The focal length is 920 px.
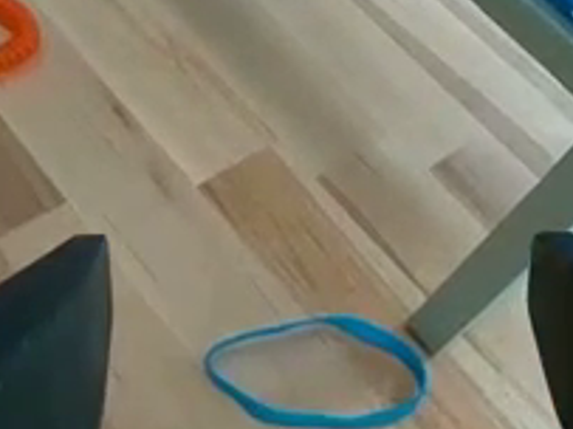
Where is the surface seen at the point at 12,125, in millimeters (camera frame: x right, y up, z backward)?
(-102, 33, -333)

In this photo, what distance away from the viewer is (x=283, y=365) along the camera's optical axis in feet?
1.036

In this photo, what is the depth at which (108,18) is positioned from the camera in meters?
0.377

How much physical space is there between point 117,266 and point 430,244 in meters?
0.126

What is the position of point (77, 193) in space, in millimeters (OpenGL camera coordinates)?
(-76, 8, -327)

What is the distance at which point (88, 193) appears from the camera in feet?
1.076

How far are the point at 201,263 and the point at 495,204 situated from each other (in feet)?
0.443

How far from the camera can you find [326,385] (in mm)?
317

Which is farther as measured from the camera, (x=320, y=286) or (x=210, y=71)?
(x=210, y=71)

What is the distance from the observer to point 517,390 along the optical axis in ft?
1.121

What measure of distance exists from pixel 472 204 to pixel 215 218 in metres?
0.113

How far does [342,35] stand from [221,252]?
0.138 meters

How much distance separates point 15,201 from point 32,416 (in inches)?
9.90

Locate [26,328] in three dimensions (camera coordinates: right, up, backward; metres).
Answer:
(-0.022, -0.010, -0.079)

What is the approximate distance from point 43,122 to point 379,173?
137 mm

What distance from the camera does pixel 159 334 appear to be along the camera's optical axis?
1.009 feet

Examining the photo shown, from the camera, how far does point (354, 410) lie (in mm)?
316

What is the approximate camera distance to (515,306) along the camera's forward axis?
36.3cm

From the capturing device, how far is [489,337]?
13.81 inches
